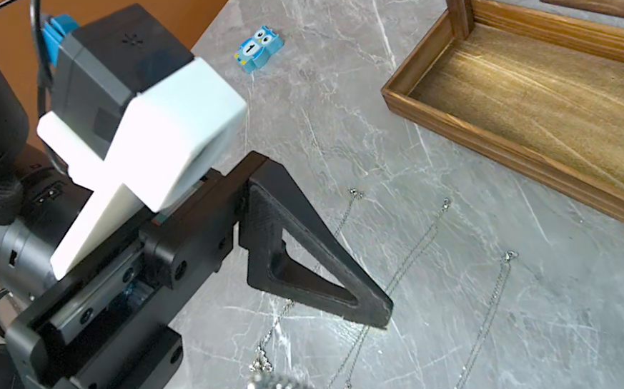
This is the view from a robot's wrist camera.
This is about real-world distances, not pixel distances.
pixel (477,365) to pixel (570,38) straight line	32cm
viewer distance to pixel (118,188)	16cm
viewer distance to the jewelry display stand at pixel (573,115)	47cm
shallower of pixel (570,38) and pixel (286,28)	Pixel (570,38)
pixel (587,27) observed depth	47cm
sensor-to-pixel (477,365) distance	41cm
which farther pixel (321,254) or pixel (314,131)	Pixel (314,131)
